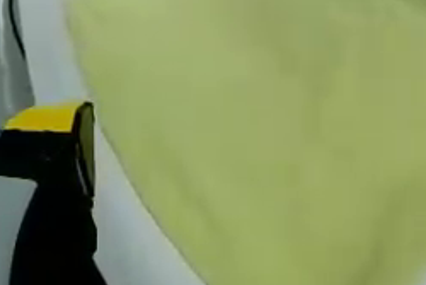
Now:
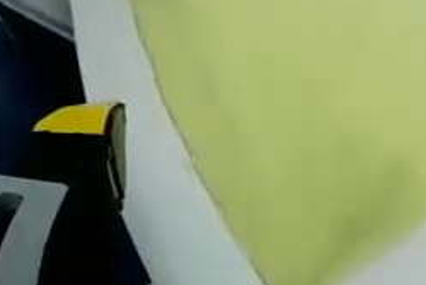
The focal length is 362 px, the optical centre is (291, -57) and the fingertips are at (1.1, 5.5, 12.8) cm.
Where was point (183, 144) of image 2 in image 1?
[166, 237]
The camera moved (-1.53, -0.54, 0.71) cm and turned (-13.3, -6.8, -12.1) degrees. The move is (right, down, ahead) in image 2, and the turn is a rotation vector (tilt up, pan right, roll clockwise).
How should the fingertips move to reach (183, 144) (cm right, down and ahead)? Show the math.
In image 1: (166, 237)
Lens distortion: too large to triangulate
Depth by eye ≈ 16.5 cm
Right of the camera ≈ -5.8 cm
Down from the camera ≈ 10.6 cm
From the fingertips = (right, down, depth) − fingertips = (-5.8, 10.6, 16.5) − (1.1, 5.5, 12.8) = (-6.9, 5.1, 3.7) cm
Between the fingers? no
